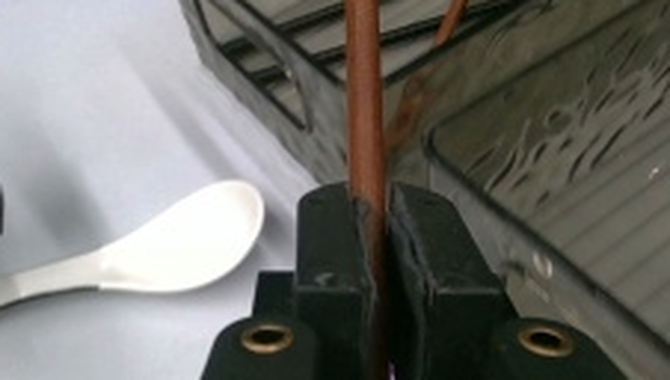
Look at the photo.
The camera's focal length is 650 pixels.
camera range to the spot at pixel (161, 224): 25 centimetres
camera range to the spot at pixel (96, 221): 27 centimetres
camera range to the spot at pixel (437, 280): 7 centimetres
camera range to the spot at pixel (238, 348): 7 centimetres
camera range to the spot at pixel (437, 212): 9 centimetres
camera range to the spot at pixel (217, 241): 24 centimetres
